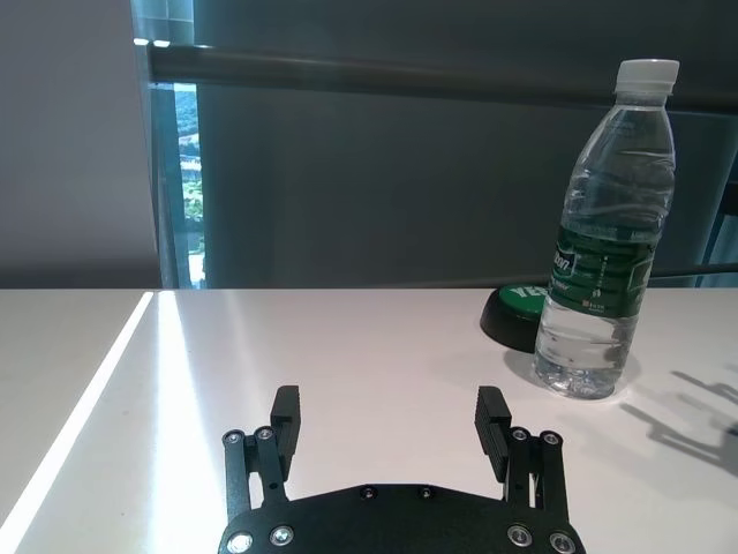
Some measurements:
<question>Would the spot at pixel (258, 377) be farther from the viewpoint than the spot at pixel (49, 147)? Yes or no?</question>
<answer>no</answer>
<question>Depth-wise, which is further back, the spot at pixel (266, 237) or the spot at pixel (374, 441)?</question>
<answer>spot at pixel (266, 237)</answer>
<question>Is the spot at pixel (492, 251) or the spot at pixel (439, 350) the nearer one?</question>
<answer>spot at pixel (439, 350)</answer>
<question>How far apart, point to point, are the spot at pixel (49, 147) and the spot at pixel (374, 441), in centimetres?</question>
<answer>42</answer>
<question>Report the depth value at the spot at pixel (703, 130). Report lengths in centimetres.</question>
<answer>109</answer>
<question>Give an estimate of the distance between the spot at pixel (703, 130) and the spot at pixel (258, 377). Report lengths in centimetres.</question>
<answer>125</answer>
<question>What's the distance between the spot at pixel (439, 350) and the spot at pixel (266, 237), in centimetres?</question>
<answer>62</answer>
